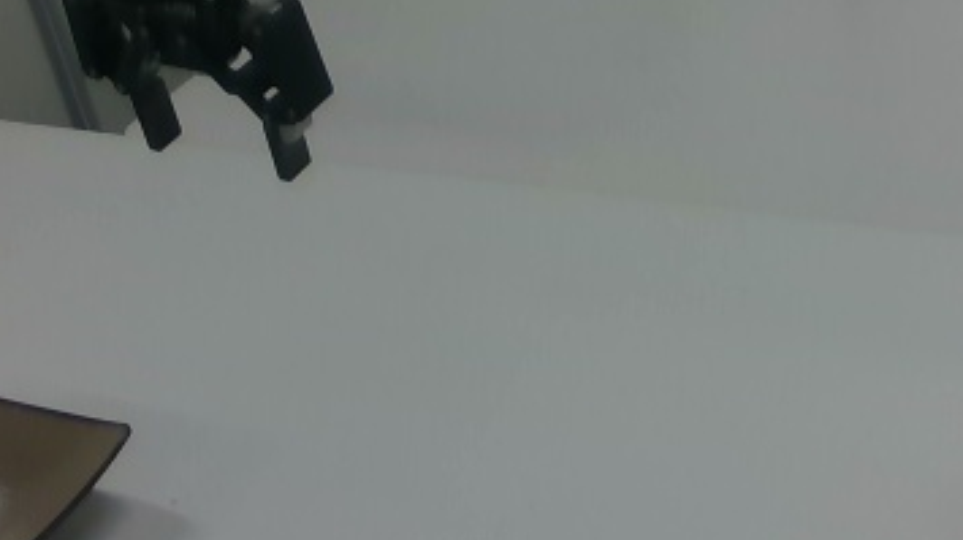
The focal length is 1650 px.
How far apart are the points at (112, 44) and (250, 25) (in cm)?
13.5
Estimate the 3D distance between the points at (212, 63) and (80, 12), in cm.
9.1
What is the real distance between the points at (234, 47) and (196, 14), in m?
0.025
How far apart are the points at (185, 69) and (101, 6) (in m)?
0.060
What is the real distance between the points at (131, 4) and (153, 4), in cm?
1.1
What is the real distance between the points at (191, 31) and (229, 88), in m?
0.034
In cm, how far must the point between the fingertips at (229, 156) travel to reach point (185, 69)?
6.4
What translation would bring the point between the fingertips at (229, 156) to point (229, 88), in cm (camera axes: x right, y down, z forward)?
1.1, -3.0, -6.5
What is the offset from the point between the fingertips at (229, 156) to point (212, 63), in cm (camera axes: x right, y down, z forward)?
0.4, -4.2, -7.0
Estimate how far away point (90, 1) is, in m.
0.868
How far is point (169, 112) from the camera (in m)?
0.918
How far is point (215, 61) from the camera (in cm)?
83.1
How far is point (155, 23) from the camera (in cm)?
84.4
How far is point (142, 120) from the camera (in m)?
0.904
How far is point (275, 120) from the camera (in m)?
0.843
